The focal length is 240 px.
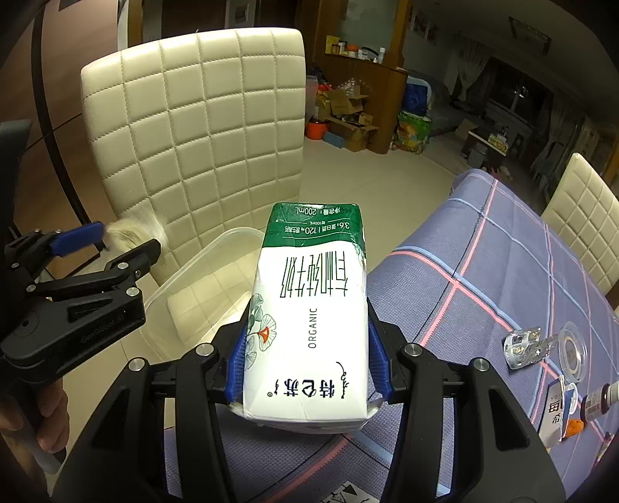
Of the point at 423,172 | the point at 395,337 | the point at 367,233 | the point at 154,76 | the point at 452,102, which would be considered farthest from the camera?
the point at 452,102

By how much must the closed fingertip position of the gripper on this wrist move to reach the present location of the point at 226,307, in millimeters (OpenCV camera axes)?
(-174, 87, 342)

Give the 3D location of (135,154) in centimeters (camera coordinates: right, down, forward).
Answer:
(-25.4, -13.7, 26.2)

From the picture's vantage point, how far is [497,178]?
223.8cm

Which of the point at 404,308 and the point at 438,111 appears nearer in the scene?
the point at 404,308

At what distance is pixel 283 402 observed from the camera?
0.066 metres

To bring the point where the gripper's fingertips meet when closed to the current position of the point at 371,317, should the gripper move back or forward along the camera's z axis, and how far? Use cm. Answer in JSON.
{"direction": "back", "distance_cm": 3.7}

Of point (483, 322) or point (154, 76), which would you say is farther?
point (154, 76)

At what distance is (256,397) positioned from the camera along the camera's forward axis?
0.067m

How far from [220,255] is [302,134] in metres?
0.285

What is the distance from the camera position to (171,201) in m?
0.354

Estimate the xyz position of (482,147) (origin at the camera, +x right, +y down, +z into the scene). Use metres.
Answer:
(2.182, -1.273, 2.220)

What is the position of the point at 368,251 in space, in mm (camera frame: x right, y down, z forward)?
(322, 16, 1268)

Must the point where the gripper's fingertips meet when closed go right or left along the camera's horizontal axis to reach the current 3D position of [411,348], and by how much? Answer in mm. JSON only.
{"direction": "right", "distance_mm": 35}

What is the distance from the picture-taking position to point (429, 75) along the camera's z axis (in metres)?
3.349

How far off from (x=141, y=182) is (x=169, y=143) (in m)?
0.073

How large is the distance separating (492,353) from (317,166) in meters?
1.806

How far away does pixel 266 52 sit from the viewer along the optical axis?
0.297m

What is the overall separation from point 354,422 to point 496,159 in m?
3.445

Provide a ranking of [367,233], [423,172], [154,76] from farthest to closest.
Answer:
[423,172]
[367,233]
[154,76]

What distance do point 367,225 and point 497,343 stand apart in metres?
1.277

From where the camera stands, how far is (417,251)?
0.739 ft

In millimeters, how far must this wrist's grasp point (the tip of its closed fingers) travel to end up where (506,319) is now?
207

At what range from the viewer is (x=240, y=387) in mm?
71

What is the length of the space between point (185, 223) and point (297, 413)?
41.9cm

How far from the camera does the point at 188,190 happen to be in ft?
1.213
